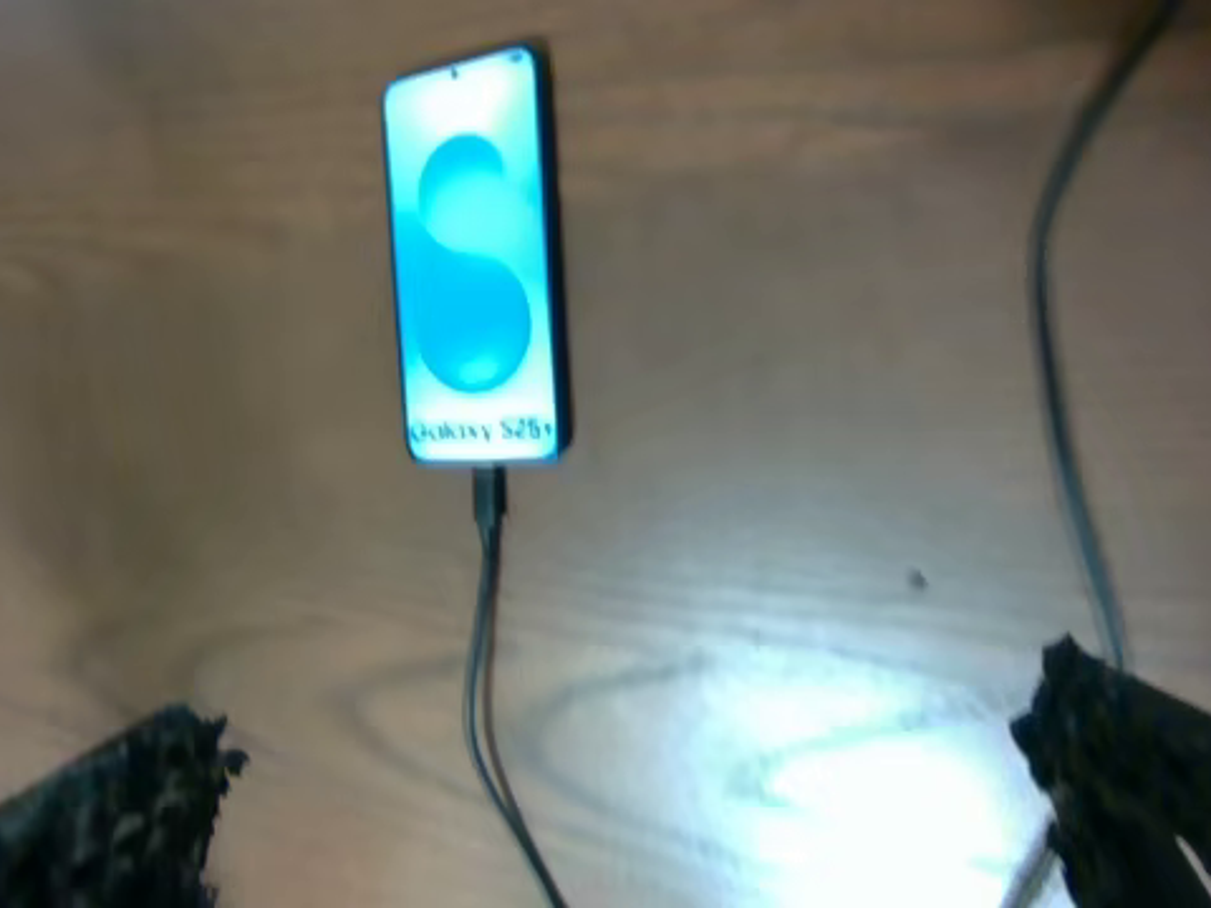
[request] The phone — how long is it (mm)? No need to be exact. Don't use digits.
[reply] One hundred fifty-eight millimetres
